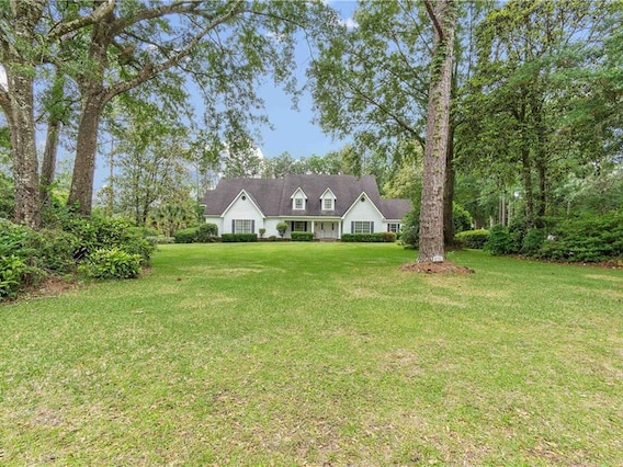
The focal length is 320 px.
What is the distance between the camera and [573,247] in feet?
35.6

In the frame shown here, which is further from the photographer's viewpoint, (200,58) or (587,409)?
(200,58)

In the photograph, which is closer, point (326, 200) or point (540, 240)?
point (540, 240)

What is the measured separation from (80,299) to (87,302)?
24 centimetres

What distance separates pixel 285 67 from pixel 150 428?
11.7 m

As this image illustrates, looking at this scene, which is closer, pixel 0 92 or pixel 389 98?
pixel 0 92

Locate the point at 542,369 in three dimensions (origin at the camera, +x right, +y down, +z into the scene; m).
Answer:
(1.95, 1.16, 2.68)

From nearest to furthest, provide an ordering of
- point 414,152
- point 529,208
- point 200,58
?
point 200,58 < point 529,208 < point 414,152

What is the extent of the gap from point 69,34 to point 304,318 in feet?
34.0

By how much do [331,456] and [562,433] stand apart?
1401 millimetres

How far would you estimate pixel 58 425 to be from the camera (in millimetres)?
1964

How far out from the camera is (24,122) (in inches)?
252

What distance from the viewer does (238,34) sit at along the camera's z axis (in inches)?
409

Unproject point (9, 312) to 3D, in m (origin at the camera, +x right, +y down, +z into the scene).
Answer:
(-4.00, 1.05, 4.25)

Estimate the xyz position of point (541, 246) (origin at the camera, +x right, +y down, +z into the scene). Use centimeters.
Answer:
(861, 47, 1188)

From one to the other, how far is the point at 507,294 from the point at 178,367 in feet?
17.5

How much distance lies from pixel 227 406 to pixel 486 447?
5.27 ft

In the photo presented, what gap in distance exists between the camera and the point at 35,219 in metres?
6.71

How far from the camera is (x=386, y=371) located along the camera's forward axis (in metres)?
2.68

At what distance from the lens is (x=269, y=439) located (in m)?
1.86

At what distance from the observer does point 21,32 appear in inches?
244

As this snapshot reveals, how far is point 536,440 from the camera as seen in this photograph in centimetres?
184

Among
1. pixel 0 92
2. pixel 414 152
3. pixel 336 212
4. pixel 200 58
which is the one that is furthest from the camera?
pixel 336 212
